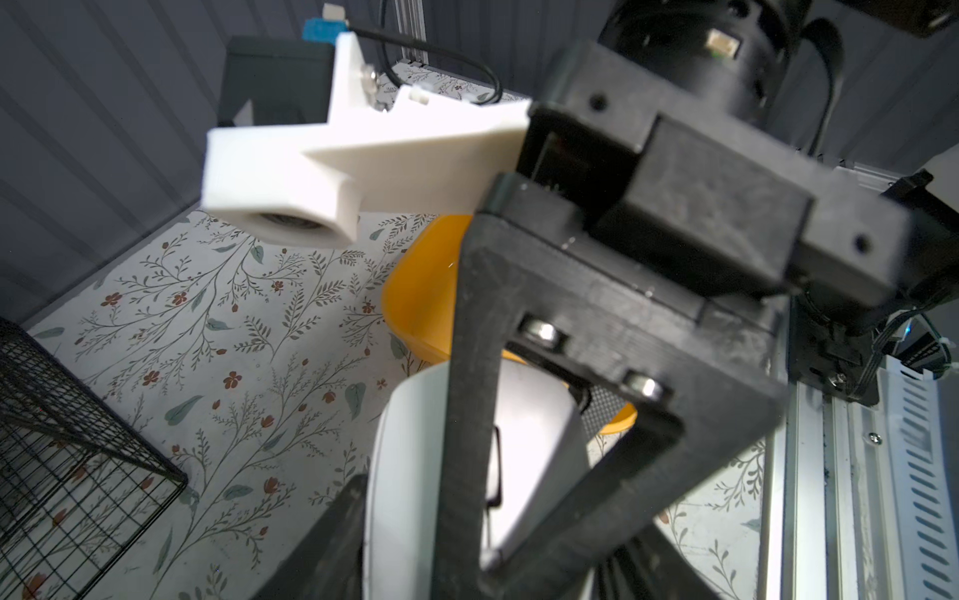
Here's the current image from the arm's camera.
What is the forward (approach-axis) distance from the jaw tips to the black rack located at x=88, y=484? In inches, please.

Around 4.8 in forward.

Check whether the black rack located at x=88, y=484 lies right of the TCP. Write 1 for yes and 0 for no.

0

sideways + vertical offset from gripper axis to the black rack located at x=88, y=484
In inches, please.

Move the gripper 12.9 in left and 6.6 in down.

